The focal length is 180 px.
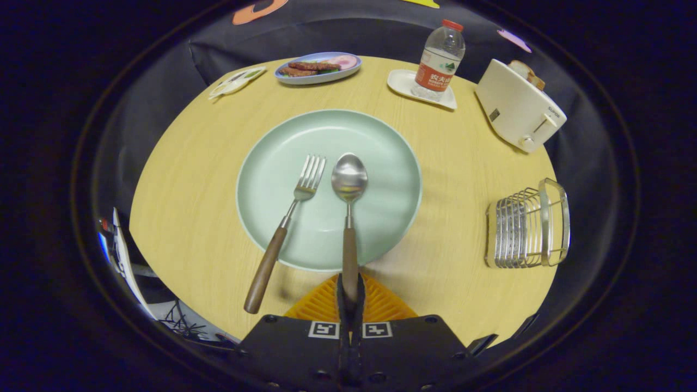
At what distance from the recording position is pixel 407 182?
0.186m

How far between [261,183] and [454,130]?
0.307 m

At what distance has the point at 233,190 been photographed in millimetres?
199

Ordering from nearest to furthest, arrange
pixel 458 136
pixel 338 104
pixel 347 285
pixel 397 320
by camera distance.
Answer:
pixel 397 320
pixel 347 285
pixel 458 136
pixel 338 104

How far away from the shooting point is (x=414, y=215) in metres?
0.160

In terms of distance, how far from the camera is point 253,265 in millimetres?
168

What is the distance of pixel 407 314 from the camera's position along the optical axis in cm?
7.5

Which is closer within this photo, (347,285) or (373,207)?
(347,285)

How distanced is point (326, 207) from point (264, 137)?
0.131 m

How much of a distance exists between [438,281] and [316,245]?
14.5 centimetres

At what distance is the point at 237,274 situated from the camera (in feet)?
0.533

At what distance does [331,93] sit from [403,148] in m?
0.202

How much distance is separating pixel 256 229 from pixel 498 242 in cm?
27.8

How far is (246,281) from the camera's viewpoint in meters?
0.160

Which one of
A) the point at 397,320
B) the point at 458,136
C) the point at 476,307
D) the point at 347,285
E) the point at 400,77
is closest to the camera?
the point at 397,320

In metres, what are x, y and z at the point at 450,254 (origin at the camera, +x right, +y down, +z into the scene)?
(0.112, 0.073, 0.171)

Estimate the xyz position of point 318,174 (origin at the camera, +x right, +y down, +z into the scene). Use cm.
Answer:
(-4.0, -3.3, 19.9)

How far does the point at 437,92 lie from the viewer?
0.758 ft

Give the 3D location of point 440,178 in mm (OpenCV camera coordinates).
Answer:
(111, -31, 204)

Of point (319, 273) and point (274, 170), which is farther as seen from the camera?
point (274, 170)

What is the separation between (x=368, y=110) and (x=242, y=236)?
0.916ft

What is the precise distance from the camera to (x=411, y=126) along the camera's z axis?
0.236 m

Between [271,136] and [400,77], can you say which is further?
[400,77]
